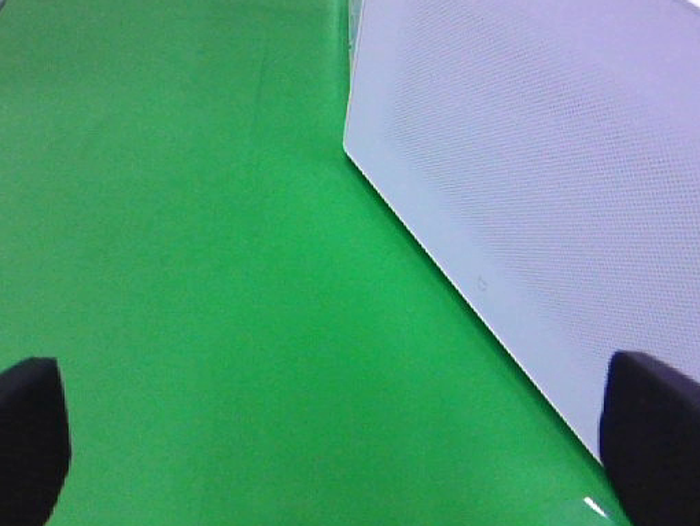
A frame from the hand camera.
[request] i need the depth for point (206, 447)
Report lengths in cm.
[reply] That's 38.2 cm.
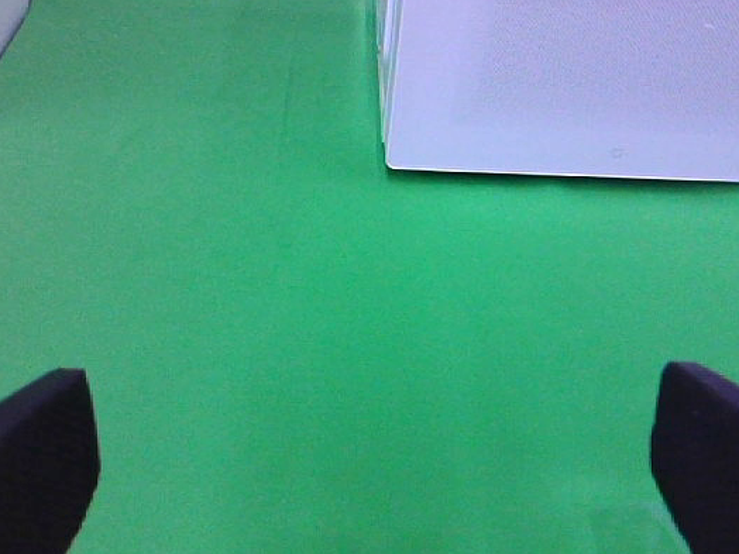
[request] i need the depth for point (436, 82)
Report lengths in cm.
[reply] That's 48.1 cm.
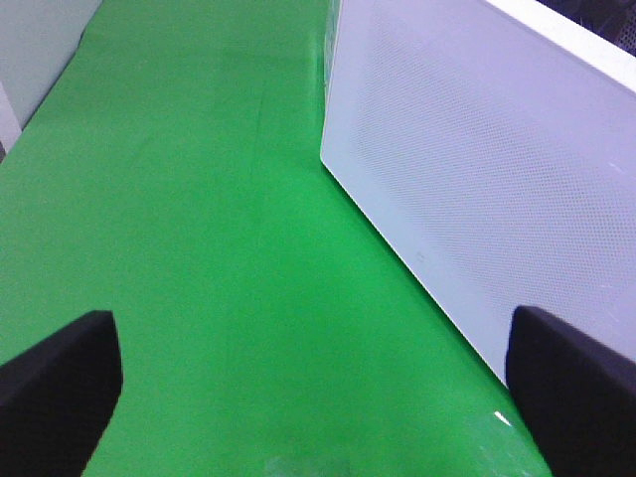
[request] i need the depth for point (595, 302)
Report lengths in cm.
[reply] That's 28.9 cm.
